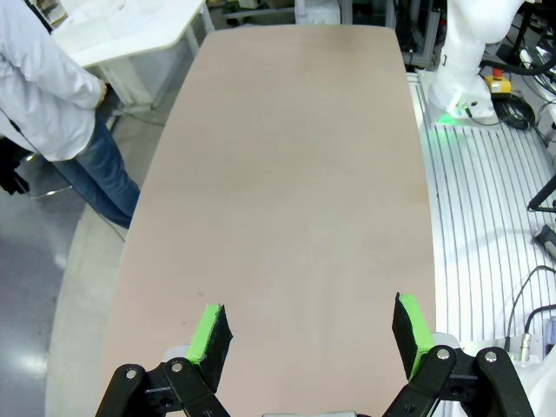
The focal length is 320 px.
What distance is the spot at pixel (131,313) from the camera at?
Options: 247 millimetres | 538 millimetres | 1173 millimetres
538 millimetres
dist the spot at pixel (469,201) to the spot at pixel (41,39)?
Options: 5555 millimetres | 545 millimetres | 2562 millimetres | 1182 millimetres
1182 millimetres
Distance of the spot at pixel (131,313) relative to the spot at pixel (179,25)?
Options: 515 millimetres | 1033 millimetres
1033 millimetres
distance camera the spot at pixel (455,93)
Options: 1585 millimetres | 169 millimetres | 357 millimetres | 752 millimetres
752 millimetres
